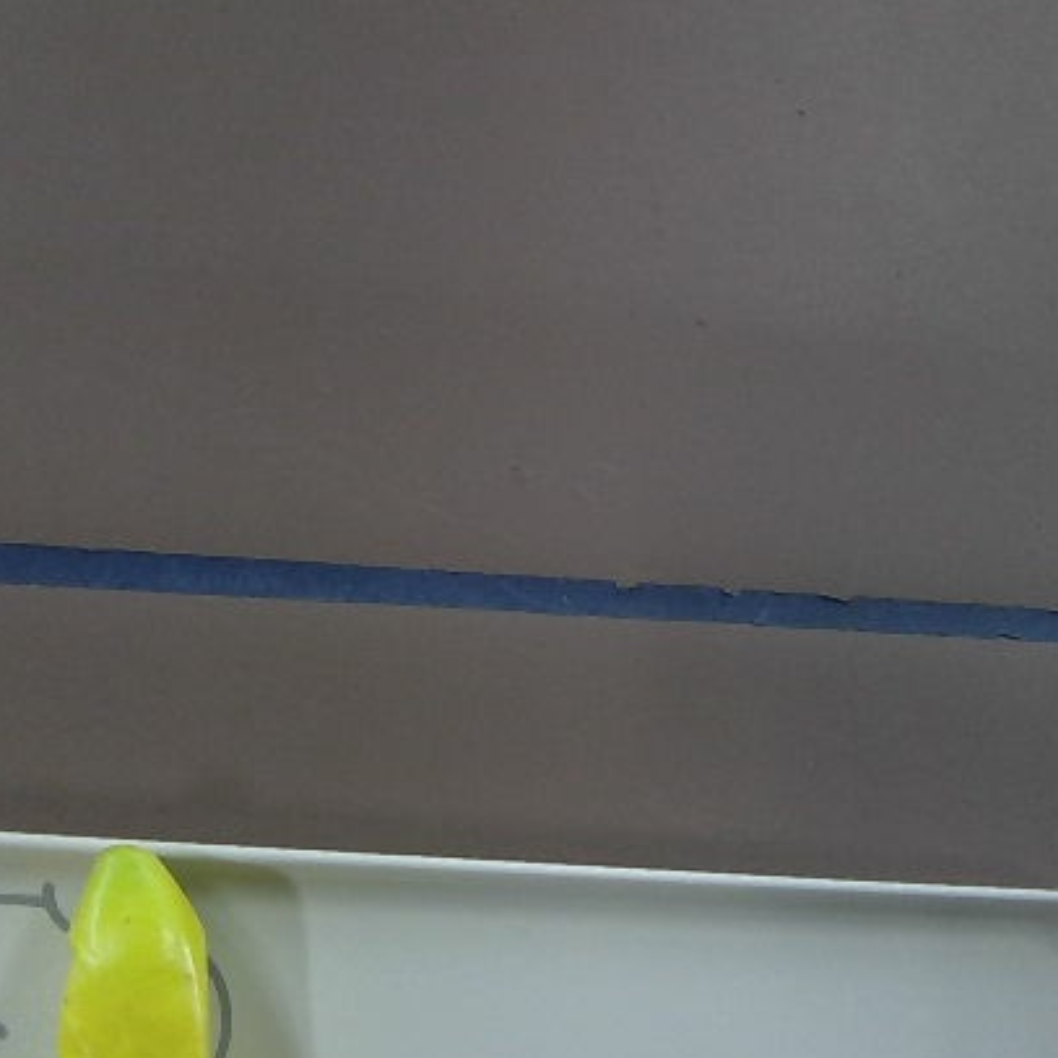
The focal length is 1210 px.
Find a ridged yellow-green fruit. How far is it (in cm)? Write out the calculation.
Pixel: (136, 1043)
Endpoints: (62, 1026), (210, 1021)
Apparent size = √((210 - 62)² + (1026 - 1021)²) = 148 px
Physical size ≈ 3.0 cm
Depth = focal length × physical size / apparent size = 1210 × 3.0 / 148 = 24.5 cm
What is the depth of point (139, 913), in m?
0.258
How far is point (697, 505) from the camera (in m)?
0.339
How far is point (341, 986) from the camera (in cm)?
29.2
